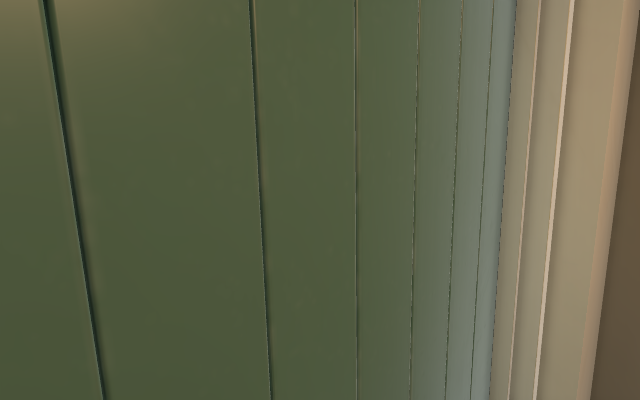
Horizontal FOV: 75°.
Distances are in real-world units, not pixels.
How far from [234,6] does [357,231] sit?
0.597ft

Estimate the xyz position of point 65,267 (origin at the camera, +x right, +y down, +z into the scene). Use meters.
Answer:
(-0.099, 0.026, 0.163)

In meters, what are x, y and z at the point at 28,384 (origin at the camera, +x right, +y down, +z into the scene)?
(-0.110, 0.069, 0.157)

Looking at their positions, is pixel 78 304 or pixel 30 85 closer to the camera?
pixel 30 85

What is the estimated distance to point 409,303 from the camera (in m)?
0.412

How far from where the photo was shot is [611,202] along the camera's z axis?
29.44 inches

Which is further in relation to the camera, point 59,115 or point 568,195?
point 568,195

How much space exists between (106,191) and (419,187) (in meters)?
0.293

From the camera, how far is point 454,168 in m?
0.465

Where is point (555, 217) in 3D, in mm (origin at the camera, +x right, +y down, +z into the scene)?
(348, 26, 619)

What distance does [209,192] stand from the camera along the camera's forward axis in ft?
0.695

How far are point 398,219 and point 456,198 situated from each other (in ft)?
0.449

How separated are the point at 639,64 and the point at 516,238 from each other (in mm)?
442

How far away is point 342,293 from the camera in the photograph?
0.317 m

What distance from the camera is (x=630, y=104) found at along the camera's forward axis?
777 millimetres

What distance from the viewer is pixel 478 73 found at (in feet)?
1.601

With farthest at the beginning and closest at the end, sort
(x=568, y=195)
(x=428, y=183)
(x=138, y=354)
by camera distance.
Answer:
(x=568, y=195) → (x=428, y=183) → (x=138, y=354)

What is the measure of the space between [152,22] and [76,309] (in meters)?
0.123

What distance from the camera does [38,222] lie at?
154 millimetres

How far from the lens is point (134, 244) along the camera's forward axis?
0.184 metres

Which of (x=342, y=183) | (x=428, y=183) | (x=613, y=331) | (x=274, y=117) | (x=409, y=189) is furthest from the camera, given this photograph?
(x=613, y=331)

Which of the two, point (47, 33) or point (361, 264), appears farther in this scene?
point (361, 264)

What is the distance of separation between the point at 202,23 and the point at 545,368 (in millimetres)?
718
